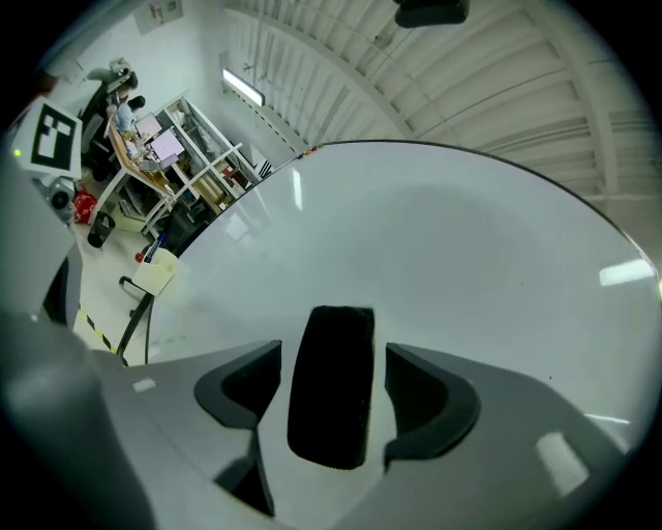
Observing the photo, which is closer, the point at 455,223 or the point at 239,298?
the point at 455,223

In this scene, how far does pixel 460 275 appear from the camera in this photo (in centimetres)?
13.2

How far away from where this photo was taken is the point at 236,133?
2426 mm

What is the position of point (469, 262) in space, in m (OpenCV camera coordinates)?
(0.146, -0.003, 0.136)

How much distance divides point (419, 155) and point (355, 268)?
1.105 ft

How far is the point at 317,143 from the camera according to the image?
225.5 cm

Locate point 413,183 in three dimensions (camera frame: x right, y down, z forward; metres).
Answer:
(0.140, -0.141, 0.236)

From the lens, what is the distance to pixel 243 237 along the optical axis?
300 millimetres

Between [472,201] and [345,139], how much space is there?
2.328 m

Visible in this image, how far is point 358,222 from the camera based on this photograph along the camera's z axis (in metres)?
0.218

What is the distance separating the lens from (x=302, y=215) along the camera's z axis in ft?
0.891

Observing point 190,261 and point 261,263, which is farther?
point 190,261

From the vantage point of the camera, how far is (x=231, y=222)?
0.384 m

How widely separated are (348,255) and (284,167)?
542 millimetres

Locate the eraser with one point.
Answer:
[331,388]

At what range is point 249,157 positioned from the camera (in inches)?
121.12

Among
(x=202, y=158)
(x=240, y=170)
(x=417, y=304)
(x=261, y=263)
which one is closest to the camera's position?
(x=417, y=304)

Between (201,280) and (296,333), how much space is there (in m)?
0.271
